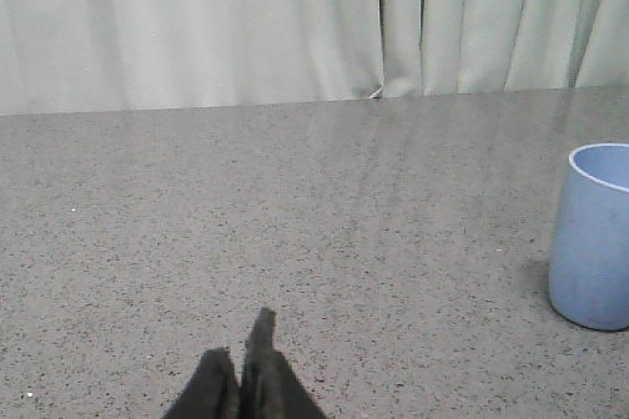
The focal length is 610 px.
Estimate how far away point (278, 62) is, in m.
0.80
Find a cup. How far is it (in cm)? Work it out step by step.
Pixel: (599, 255)
Edge pixels: (598, 144), (598, 328)
Size in pixels = 328 − 144 = 184 px
Actual size ≈ 12.1 cm
Distance = focal length × actual size / size in pixels = 610 × 12.1 / 184 = 40.1 cm
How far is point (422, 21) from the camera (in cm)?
80.2
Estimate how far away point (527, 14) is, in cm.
81.3
